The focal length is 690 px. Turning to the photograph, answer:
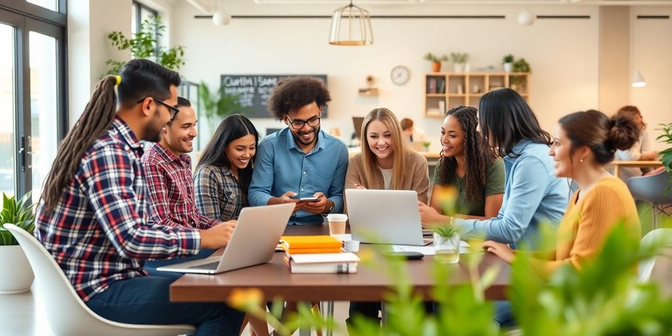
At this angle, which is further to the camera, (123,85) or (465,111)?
(465,111)

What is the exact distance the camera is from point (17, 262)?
4.62 m

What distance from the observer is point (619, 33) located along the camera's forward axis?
1066cm

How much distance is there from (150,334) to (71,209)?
44 centimetres

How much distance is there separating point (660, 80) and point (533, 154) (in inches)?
370

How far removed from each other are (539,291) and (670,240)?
184mm

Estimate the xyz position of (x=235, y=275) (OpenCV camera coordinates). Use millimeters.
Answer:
(-273, 292, 1864)

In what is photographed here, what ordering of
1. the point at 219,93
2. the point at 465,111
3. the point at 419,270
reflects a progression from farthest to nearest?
the point at 219,93 → the point at 465,111 → the point at 419,270

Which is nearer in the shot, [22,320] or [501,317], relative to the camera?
[501,317]

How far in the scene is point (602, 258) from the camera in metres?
0.45

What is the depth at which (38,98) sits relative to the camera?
20.2ft

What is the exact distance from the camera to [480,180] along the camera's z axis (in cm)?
299

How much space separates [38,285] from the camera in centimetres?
200

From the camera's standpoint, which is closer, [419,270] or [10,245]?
[419,270]

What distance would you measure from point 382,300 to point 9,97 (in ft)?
16.1

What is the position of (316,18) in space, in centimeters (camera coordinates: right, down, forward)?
(-30, -231, 1063)

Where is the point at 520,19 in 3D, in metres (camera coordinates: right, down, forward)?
(2.47, -1.99, 9.21)

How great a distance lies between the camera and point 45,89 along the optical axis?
249 inches

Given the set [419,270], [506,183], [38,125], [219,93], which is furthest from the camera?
[219,93]

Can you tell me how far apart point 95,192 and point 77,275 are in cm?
27

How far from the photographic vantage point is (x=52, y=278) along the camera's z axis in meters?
1.90

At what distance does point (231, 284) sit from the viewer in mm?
1731

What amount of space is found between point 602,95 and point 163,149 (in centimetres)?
937
